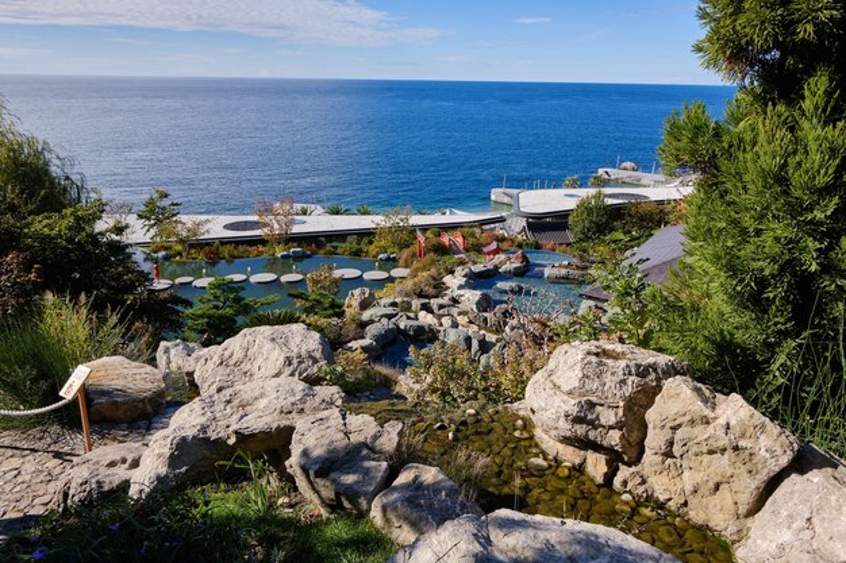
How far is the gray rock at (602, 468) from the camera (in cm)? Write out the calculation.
Endpoints: (583, 463), (614, 474)
Real span ~ 25.2 cm
Span in the image = sqrt((614 - 583)**2 + (474 - 463)**2) = 33 px
Focal length ~ 580 px
Depth = focal length * real span / span in the image = 580 * 25.2 / 33 = 442.9 cm
